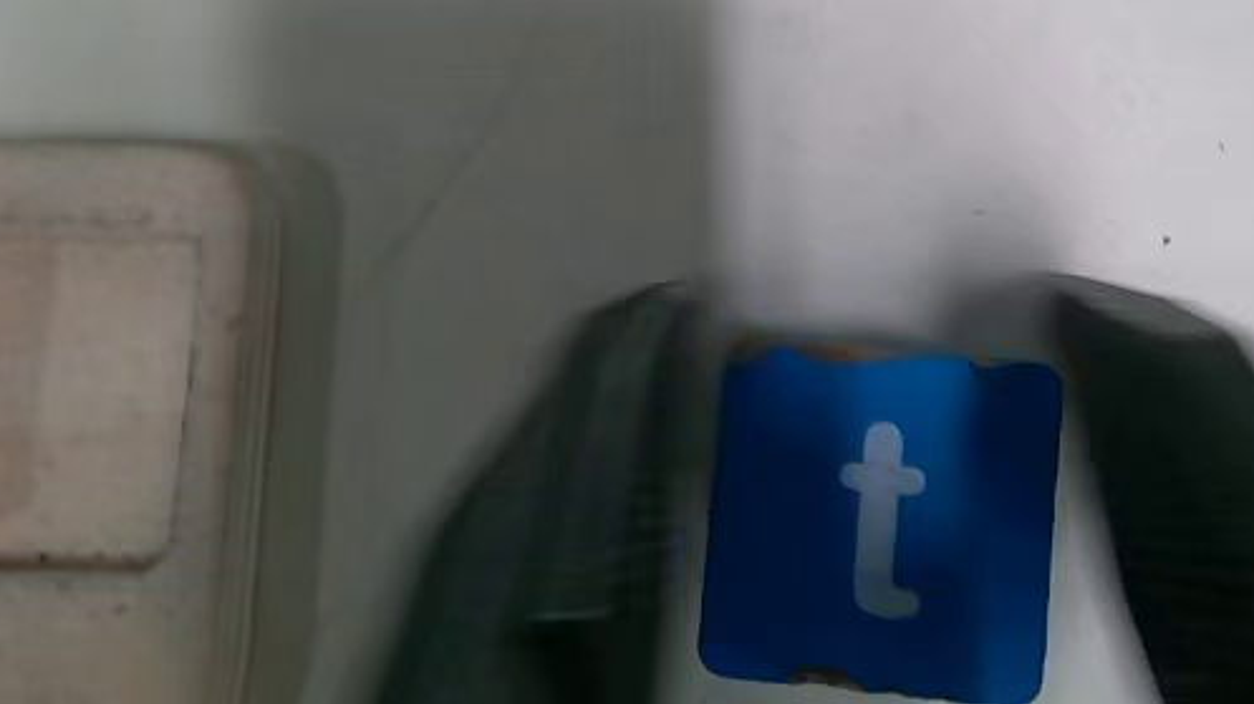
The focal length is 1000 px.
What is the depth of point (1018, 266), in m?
0.11
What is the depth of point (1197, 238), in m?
0.11
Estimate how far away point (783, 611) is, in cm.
9.3
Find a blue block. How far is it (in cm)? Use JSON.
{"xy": [881, 498], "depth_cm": 9.4}
